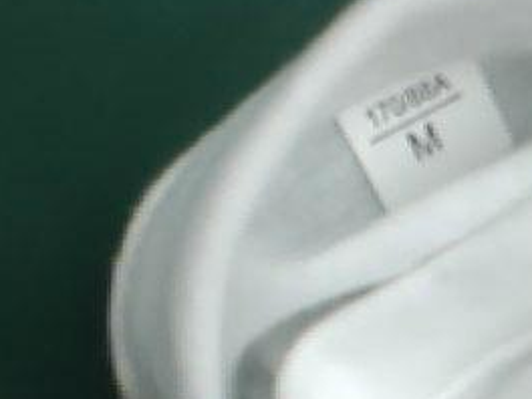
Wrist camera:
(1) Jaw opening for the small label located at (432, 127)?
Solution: 15mm
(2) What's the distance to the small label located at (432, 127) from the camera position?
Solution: 102mm
